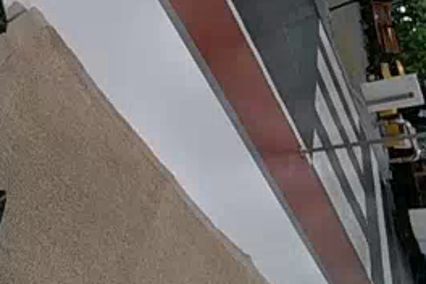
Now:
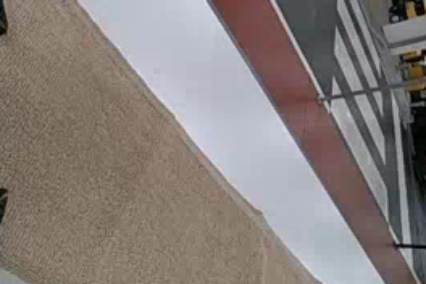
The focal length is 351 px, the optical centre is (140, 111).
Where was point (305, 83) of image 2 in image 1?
[287, 134]
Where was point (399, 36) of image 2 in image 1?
[375, 94]
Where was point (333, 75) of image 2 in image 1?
[314, 128]
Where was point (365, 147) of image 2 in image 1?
[346, 201]
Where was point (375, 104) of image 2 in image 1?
[354, 158]
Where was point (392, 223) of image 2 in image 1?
[375, 281]
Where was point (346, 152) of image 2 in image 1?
[327, 205]
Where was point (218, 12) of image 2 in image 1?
[205, 63]
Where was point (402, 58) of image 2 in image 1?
[379, 115]
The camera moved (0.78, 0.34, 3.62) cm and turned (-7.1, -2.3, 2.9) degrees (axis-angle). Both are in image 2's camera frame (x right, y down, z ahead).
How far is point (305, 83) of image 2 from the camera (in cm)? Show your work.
Match in image 1: (287, 134)
Lens distortion: small
Corrected for the turn = (287, 134) rotated by (7.1, 2.3, -2.9) degrees = (304, 83)
Disparity in x = 304 - 305 = -1 px, too small to triangulate
Estimated depth ≈ 311.8 cm
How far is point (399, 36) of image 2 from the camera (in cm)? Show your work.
Match in image 1: (375, 94)
Lens distortion: small
Corrected for the turn = (375, 94) rotated by (7.1, 2.3, -2.9) degrees = (398, 36)
Disparity in x = 398 - 399 = -1 px, too small to triangulate
Estimated depth ≈ 622.6 cm
